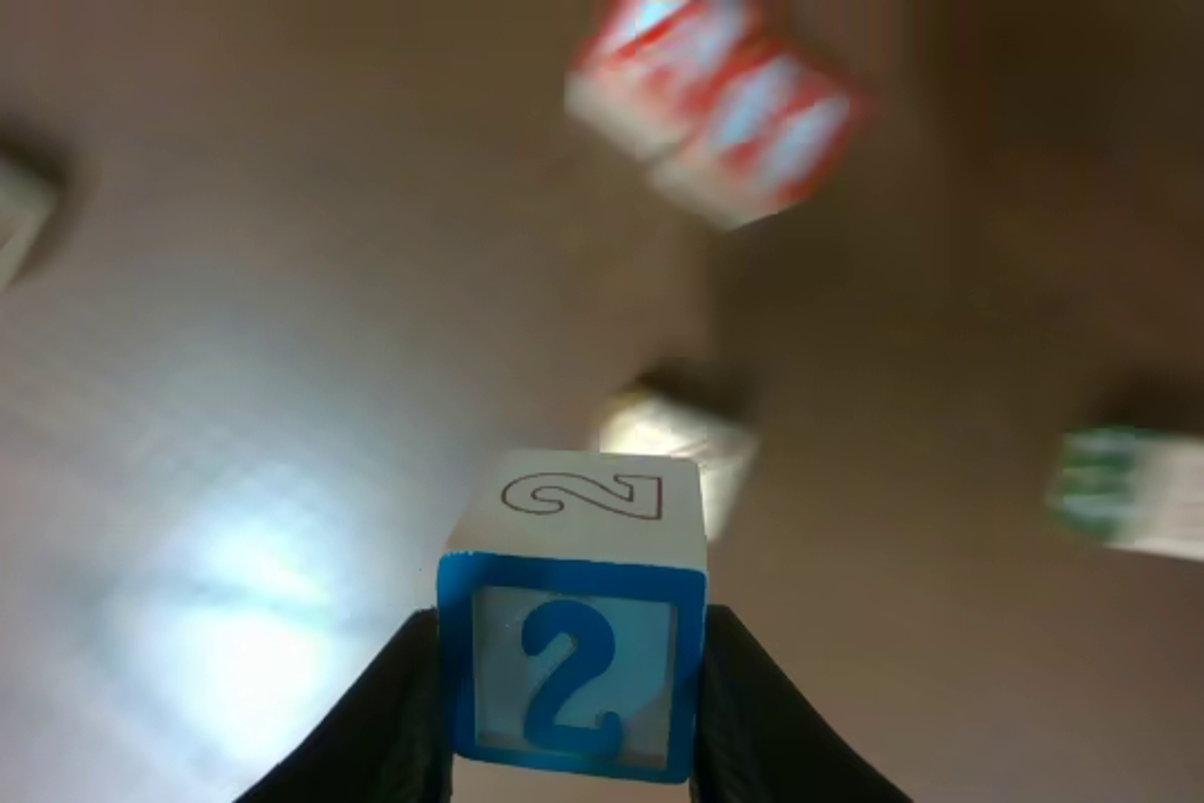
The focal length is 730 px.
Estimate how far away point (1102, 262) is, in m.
0.212
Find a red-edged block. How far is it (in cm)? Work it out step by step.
Location: (759, 152)
Edges: (708, 106), (817, 180)
Size in pixels = √((817 - 708)² + (180 - 106)²) = 132 px
Physical size ≈ 3.3 cm
Distance = focal length × physical size / size in pixels = 730 × 3.3 / 132 = 18.2 cm
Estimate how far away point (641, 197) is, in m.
0.207
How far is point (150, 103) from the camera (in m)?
0.201
